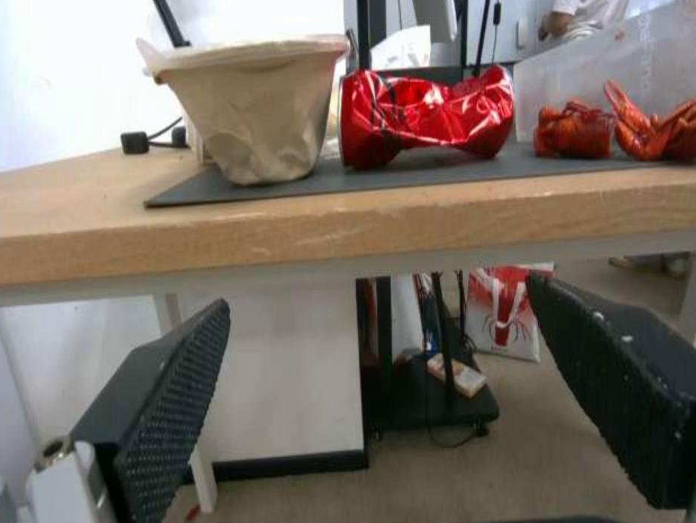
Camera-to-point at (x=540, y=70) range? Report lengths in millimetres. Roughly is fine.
325 millimeters
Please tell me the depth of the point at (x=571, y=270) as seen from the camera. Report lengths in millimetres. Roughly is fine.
2082 millimeters
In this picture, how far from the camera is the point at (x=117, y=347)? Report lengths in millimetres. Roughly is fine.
948 millimeters
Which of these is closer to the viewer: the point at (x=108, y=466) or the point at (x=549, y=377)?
The point at (x=108, y=466)
